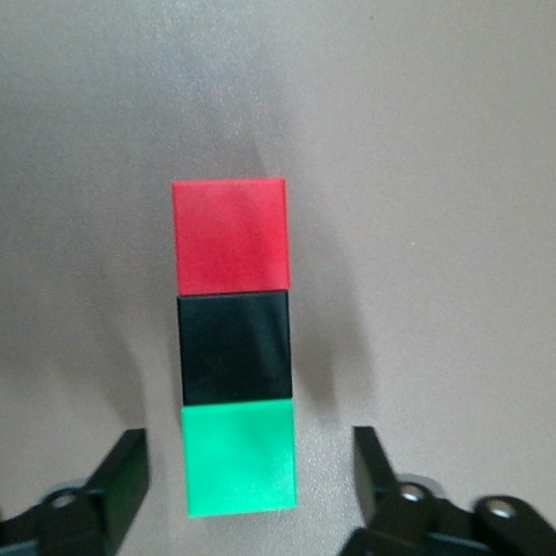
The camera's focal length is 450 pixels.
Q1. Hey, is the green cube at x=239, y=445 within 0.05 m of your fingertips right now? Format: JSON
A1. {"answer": true}

